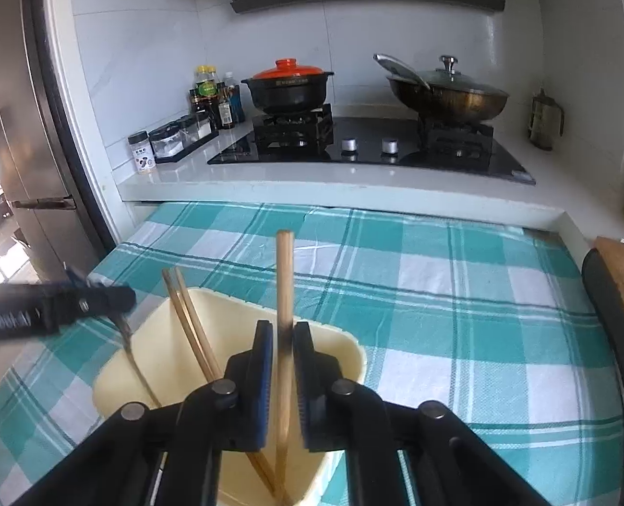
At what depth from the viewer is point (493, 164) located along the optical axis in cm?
56.1

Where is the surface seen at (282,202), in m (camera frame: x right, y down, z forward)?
(-0.058, -0.097, 0.566)

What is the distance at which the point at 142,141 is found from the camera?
0.635 m

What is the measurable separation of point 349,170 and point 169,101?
668 millimetres

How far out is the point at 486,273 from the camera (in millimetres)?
385

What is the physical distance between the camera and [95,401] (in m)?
0.139

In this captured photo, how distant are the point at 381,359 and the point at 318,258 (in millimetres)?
189

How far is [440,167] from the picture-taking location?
1.790 feet

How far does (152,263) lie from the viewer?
0.460 metres

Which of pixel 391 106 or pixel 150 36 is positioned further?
pixel 391 106

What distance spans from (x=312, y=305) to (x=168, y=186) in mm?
468

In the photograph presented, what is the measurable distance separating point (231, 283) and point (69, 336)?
0.281m

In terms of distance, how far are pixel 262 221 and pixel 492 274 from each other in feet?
1.320

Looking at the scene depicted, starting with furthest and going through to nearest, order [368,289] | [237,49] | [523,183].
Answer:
1. [237,49]
2. [523,183]
3. [368,289]

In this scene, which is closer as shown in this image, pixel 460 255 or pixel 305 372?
pixel 305 372

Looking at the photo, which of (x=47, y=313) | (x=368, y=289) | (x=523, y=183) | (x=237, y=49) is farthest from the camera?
(x=237, y=49)

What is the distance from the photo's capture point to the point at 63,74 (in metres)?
0.396

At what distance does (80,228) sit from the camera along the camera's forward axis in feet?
2.385

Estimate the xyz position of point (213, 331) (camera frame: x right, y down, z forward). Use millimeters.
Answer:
(-77, 64, 220)

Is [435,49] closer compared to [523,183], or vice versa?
[523,183]

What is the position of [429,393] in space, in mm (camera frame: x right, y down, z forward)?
(123, 142, 261)

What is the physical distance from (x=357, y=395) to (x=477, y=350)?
0.960ft

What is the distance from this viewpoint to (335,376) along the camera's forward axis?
87mm
